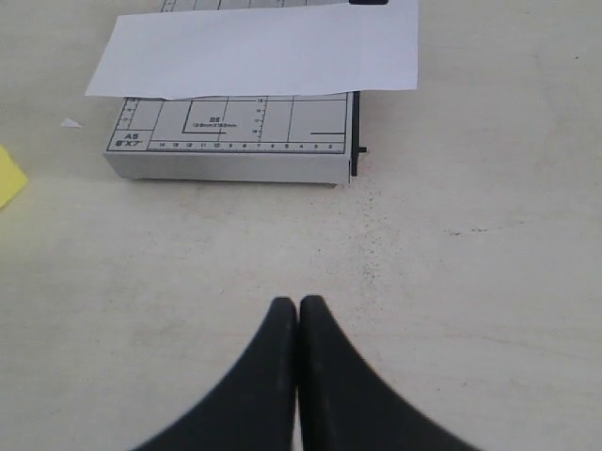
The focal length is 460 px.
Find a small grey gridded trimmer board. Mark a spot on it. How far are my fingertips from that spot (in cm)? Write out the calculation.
Where the fingertips would meet: pixel (297, 328), depth ~ 12.0 cm
Small grey gridded trimmer board: pixel (270, 138), depth ~ 32.6 cm
Ahead = object depth - fingertip depth = 32.6 - 12.0 = 20.6 cm
Right of the fingertips ~ -2.0 cm
Down from the fingertips ~ -7.9 cm
Total distance = sqrt(ahead**2 + right**2 + down**2) = sqrt(20.6**2 + (-2.0)**2 + (-7.9)**2) = 22.2 cm
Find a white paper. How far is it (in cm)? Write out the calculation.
Pixel: (343, 47)
Edges: (101, 61), (416, 44)
Apparent size = sqrt((416 - 101)**2 + (61 - 44)**2) = 315 px
Real size ~ 25.7 cm
Depth = focal length * real size / apparent size = 460 * 25.7 / 315 = 37.5 cm
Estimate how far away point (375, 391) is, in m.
0.075
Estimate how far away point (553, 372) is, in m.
0.262
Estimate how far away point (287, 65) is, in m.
0.364
